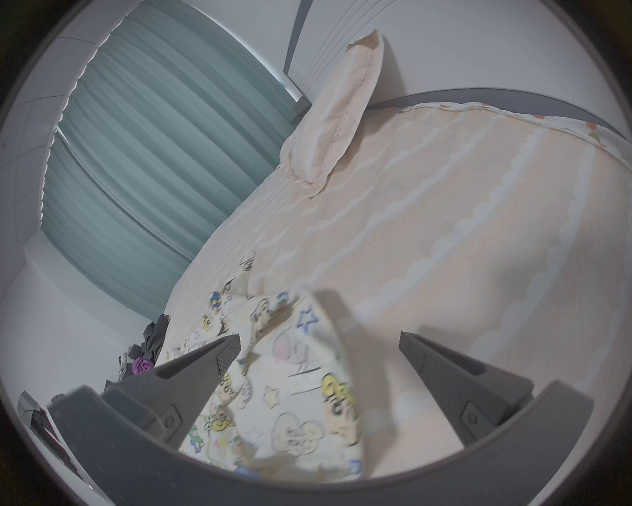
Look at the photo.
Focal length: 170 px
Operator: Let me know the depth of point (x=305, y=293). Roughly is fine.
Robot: 0.15 m, roughly.
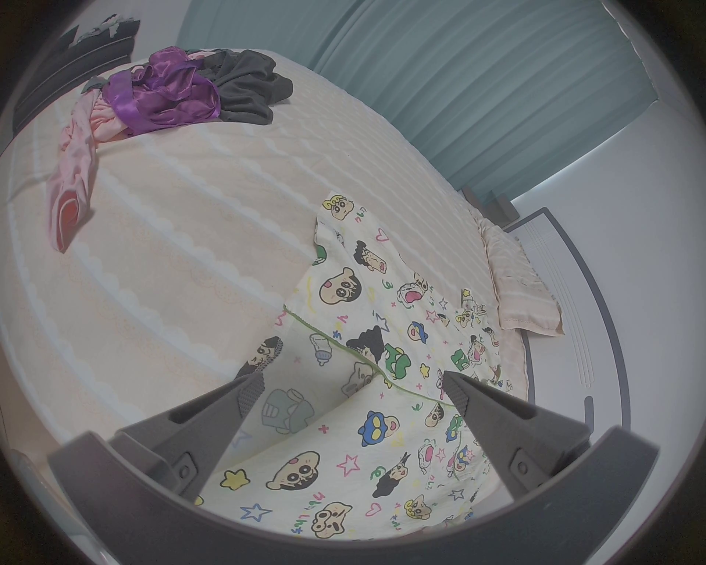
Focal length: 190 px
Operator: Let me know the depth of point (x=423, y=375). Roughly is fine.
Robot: 0.24 m, roughly.
